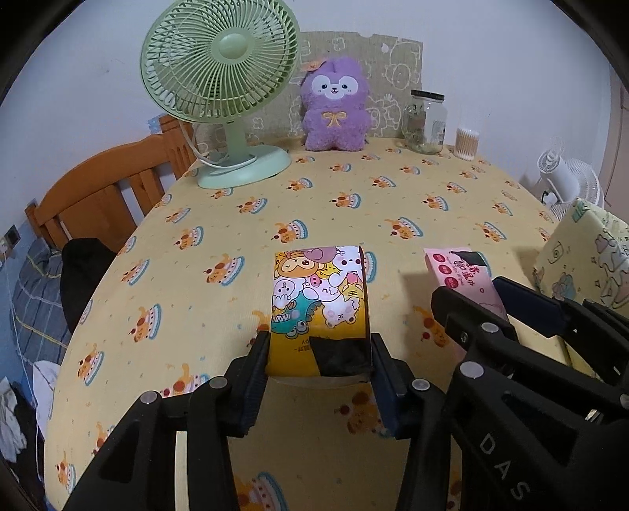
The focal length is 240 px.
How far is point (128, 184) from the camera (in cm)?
50.8
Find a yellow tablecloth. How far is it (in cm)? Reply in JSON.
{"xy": [354, 204], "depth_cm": 27.6}
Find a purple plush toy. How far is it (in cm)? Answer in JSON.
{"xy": [334, 106], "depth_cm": 37.6}
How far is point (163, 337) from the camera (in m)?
0.159
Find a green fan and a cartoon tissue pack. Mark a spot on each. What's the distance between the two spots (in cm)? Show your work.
Green fan: pixel (220, 79), depth ≈ 19.8 cm
Cartoon tissue pack: pixel (319, 303), depth ≈ 11.5 cm
Offset in the image plane ≈ 27.0 cm
Depth offset = 19.8 - 11.5 = 8.3 cm
Total distance = √(offset in the image plane² + depth offset²) = √(27.0² + 8.3²) = 28.2 cm
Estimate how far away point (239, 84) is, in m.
0.219
